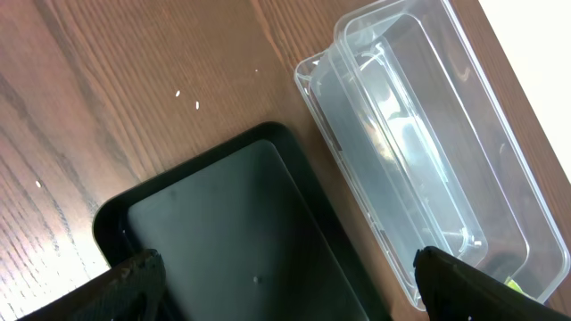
Which lies at the greater depth: the surface at column 12, row 66 or the surface at column 442, row 44?
Answer:
Looks like the surface at column 442, row 44.
I want to know how far the surface at column 198, row 252 is from the camera. I need it in cm.
Answer:
27.8 centimeters or so.
What is the direct line distance between the surface at column 531, row 87 and the surface at column 442, row 44 (cm)?
Answer:
Somewhere around 25.8 centimeters.
Is the surface at column 135, row 145 at a shallower depth than the surface at column 531, row 87?
Answer:
Yes.
How far does the surface at column 281, row 250 lie from the point of view of this shot (cm)?
Answer:
Around 30.3 centimeters.
